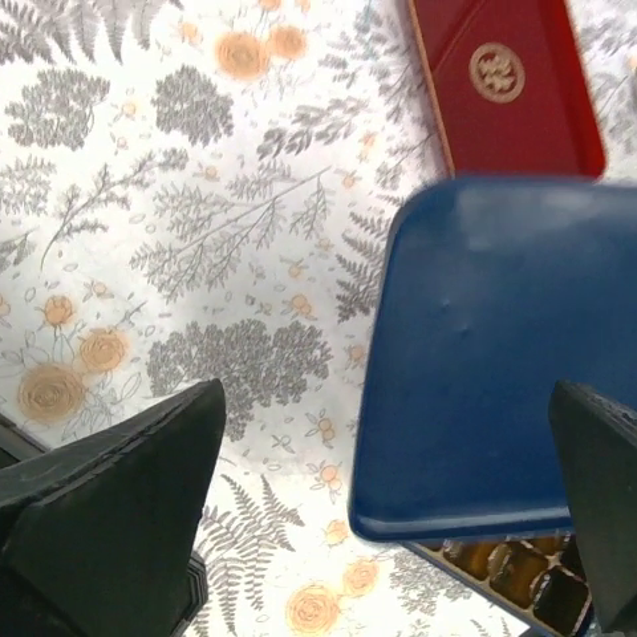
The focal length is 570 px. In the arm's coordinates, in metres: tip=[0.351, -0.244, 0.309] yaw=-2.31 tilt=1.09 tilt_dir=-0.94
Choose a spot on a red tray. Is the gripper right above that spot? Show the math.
Red tray: at (514, 112)
Spot straight below the gripper: (253, 415)
Offset right in the image ≈ 0.220 m
Offset up in the image ≈ 0.279 m
Image right, in the arm's axes = (cos(yaw), sin(yaw)) = (cos(-2.31), sin(-2.31)) = (-0.674, -0.739)
Image up, in the arm's axes = (-sin(yaw), cos(yaw)) = (0.739, -0.674)
Move = offset right × image right + offset up × image up = 0.220 × (-0.674, -0.739) + 0.279 × (0.739, -0.674) = (0.058, -0.351) m
Target = tip + move = (0.351, -0.244) + (0.058, -0.351) = (0.409, -0.595) m
Length of the move = √(0.058² + (-0.351)²) = 0.356 m
Lined up (within 0.02 m)? 0.356 ≥ 0.02, so no
